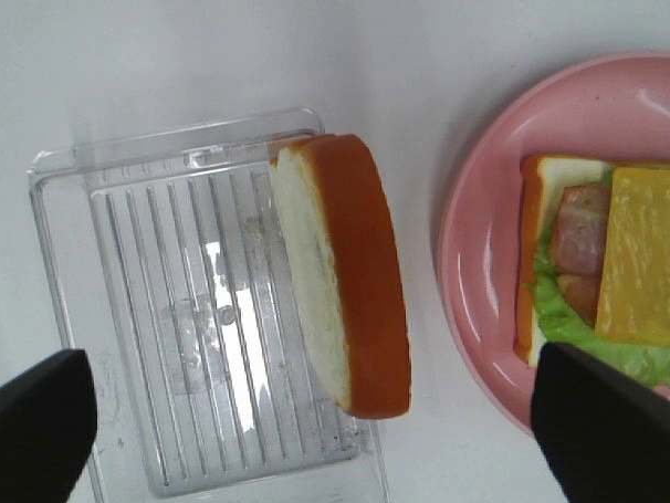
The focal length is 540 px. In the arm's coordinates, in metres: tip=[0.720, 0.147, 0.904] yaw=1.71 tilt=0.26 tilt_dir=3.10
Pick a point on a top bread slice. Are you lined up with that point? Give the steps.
Top bread slice: at (338, 276)
Where the gripper would land: (293, 273)
Gap right in the picture ≈ 0.009 m
Gap up in the picture ≈ 0.017 m
Picture right, in the arm's axes = (cos(yaw), sin(yaw)) = (cos(1.71), sin(1.71)) = (-0.139, 0.990)
Picture up, in the arm's axes = (-sin(yaw), cos(yaw)) = (-0.990, -0.139)
Move = gap right × picture right + gap up × picture up = 0.009 × (-0.139, 0.990) + 0.017 × (-0.990, -0.139) = (-0.018, 0.007) m
Goal = tip + move = (0.720, 0.147) + (-0.018, 0.007) = (0.702, 0.154) m
Distance to move = √((-0.018)² + 0.007²) = 0.019 m
Lined up (within 0.02 m)? 0.019 < 0.02, so yes
